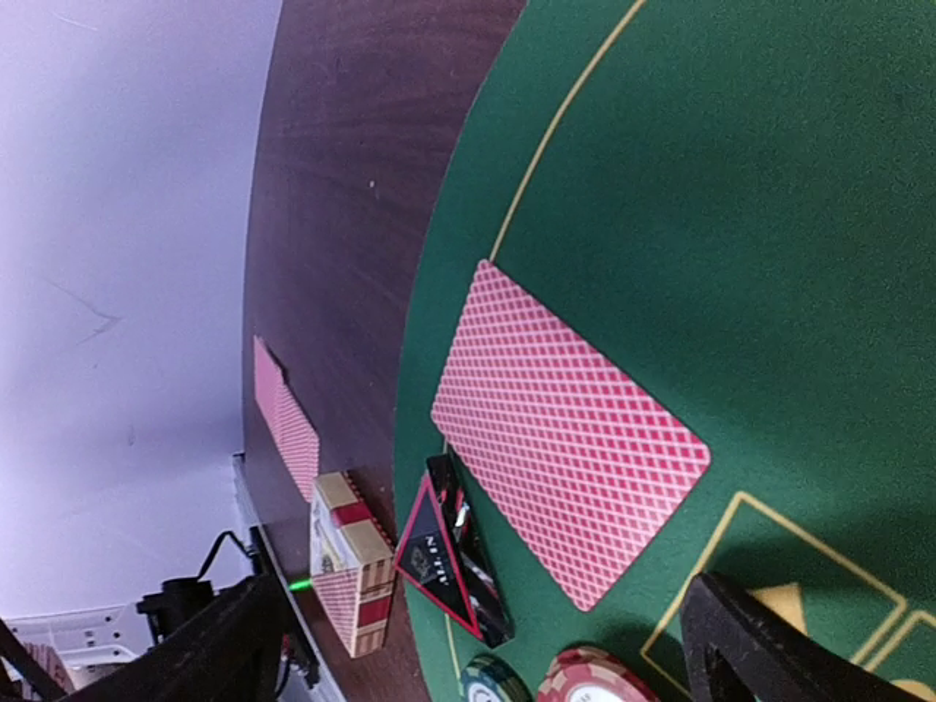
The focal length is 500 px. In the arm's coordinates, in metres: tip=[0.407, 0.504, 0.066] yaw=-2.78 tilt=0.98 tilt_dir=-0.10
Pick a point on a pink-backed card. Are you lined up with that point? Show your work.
Pink-backed card: pixel (587, 464)
Going straight down, the gripper lands at: (607, 557)
Gap right in the image ≈ -0.008 m
Gap up in the image ≈ 0.024 m
Image right, in the arm's axes = (cos(yaw), sin(yaw)) = (cos(-2.78), sin(-2.78)) = (-0.935, -0.354)
Image up, in the arm's axes = (-sin(yaw), cos(yaw)) = (0.354, -0.935)
Move = gap right · image right + gap up · image up = -0.008 · (-0.935, -0.354) + 0.024 · (0.354, -0.935) = (0.016, -0.020) m
Goal = tip + move = (0.407, 0.504) + (0.016, -0.020) = (0.423, 0.484) m
Distance to move = √(0.016² + (-0.020)²) = 0.026 m
Lined up (within 0.02 m)? 0.026 ≥ 0.02, so no
